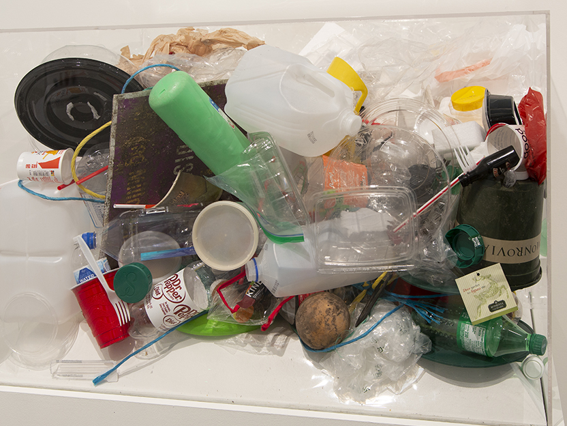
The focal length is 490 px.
How long is the white plastic jug with handle near (290, 101) at its longest point?
[1] 46 centimeters [2] 22 centimeters
Answer: [2] 22 centimeters
More than 10 centimeters wide: is that true of the black plastic disc near (69, 100)?
[1] Yes [2] No
Answer: [1] Yes
How far does the green plastic bottle near (481, 335) extend at its longest?
[1] 12 centimeters [2] 21 centimeters [3] 7 centimeters
Answer: [2] 21 centimeters
Is the white plastic jug with handle near (290, 101) more than 8.6 centimeters wide, edge to edge?
[1] Yes [2] No
Answer: [1] Yes
Estimate, in the real 3D scene, the distance from the green plastic bottle near (481, 335) to the clear acrylic display case near (282, 348).
[1] 23 centimeters [2] 33 centimeters
Answer: [2] 33 centimeters
